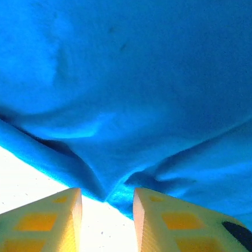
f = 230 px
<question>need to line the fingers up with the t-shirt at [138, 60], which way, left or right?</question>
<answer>Right, I think.</answer>
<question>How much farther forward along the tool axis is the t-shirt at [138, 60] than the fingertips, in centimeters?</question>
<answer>Close to 7.5 cm.</answer>
